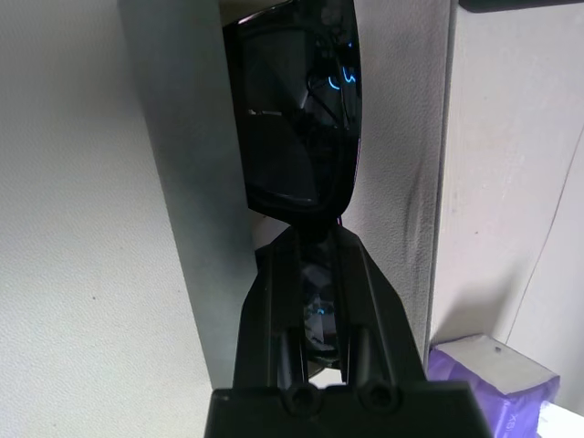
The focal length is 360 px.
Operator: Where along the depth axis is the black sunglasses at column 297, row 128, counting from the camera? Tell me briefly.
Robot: The depth is 111 millimeters.
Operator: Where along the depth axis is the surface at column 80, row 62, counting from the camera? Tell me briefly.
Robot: The depth is 101 millimeters.
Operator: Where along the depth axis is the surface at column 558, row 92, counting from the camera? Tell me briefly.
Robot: The depth is 247 millimeters.
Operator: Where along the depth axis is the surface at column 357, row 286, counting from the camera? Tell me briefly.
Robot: The depth is 95 millimeters.
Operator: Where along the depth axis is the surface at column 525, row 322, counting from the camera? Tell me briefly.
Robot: The depth is 338 millimeters.
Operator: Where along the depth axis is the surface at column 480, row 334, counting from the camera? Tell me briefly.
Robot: The depth is 291 millimeters.
